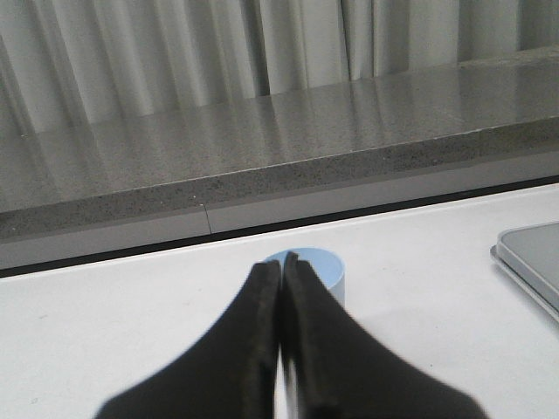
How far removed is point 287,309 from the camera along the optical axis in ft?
0.343

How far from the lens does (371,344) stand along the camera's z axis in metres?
0.076

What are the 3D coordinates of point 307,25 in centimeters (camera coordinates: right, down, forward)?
(6.8, -41.8, 109.3)

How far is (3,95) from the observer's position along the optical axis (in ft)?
3.660

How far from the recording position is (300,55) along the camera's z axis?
114.0 cm

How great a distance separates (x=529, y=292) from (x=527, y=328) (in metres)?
0.032

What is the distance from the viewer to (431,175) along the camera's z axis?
22.90 inches

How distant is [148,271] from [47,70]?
816mm

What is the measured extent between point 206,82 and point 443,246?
0.820 m

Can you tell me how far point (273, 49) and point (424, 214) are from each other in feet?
2.306

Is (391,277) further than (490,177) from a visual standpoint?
No

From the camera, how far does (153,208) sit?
1.881 feet

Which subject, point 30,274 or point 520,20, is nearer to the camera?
point 30,274

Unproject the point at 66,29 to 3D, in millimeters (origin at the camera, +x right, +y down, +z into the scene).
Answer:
(-516, -389, 1045)

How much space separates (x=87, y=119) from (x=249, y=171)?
0.752m

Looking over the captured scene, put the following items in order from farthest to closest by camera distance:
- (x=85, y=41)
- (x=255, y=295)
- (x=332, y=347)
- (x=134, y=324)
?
(x=85, y=41)
(x=134, y=324)
(x=255, y=295)
(x=332, y=347)

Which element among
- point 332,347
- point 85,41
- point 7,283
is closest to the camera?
point 332,347

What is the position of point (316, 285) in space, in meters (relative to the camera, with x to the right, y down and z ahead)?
(0.009, 0.023, 0.104)

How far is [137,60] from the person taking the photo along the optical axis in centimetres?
108.9

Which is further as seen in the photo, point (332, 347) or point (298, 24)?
point (298, 24)

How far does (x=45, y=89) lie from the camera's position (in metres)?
1.113

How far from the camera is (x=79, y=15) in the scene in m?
1.053

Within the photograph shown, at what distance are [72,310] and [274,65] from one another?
0.814 metres
